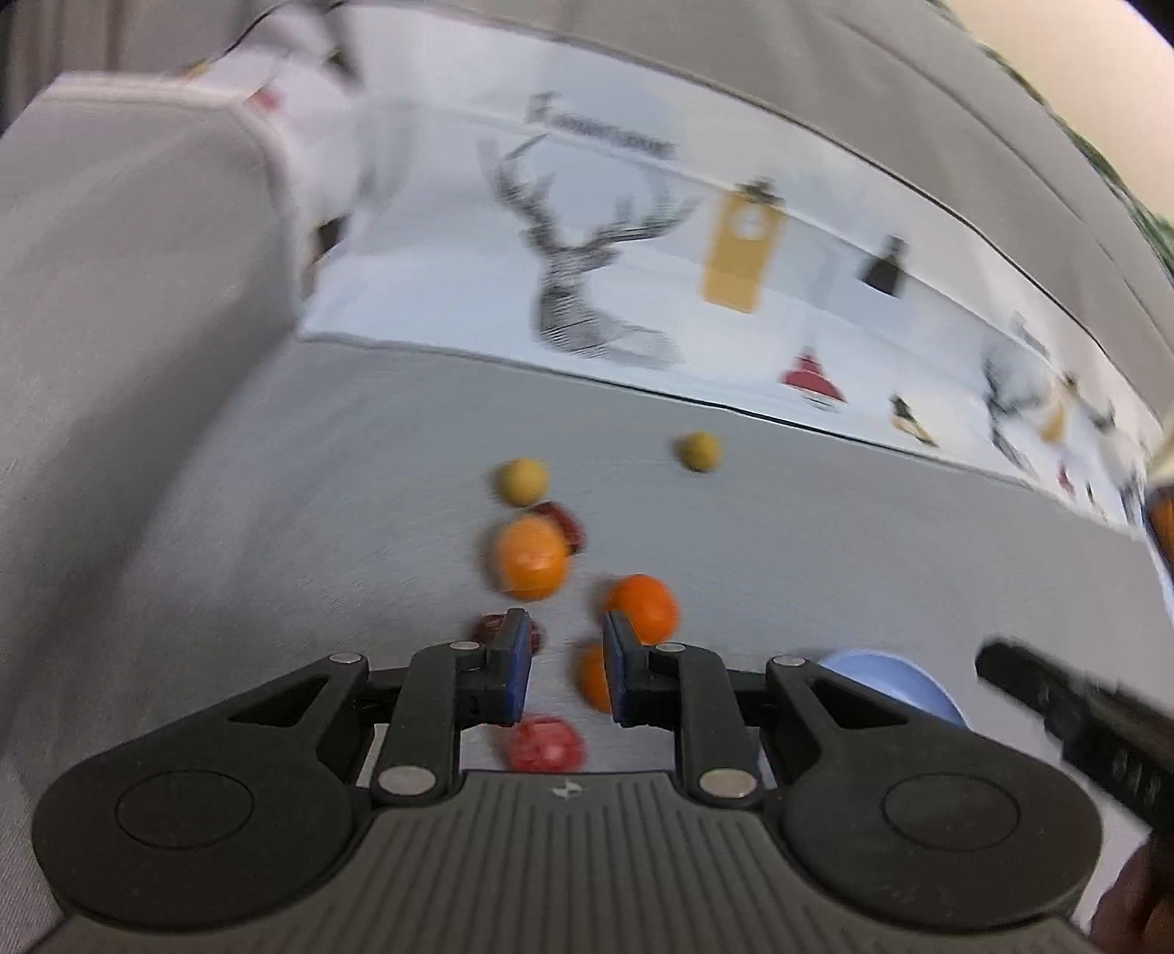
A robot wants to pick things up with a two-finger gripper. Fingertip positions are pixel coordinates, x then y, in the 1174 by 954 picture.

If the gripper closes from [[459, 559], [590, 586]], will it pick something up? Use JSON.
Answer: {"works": true}

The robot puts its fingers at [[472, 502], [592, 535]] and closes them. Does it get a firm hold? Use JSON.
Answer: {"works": false, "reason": "slips"}

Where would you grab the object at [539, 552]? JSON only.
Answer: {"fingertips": [[474, 544], [580, 590]]}

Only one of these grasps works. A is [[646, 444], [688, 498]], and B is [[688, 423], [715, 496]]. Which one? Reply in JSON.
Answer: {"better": "B", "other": "misses"}

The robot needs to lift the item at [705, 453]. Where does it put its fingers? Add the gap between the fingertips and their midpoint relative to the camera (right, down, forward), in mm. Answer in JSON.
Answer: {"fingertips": [[675, 432], [719, 482]], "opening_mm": 49, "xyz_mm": [87, -22, 374]}

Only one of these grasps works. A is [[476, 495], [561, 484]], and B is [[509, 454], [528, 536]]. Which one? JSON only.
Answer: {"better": "A", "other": "blocked"}

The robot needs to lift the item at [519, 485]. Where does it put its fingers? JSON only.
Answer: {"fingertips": [[463, 491], [575, 491]]}

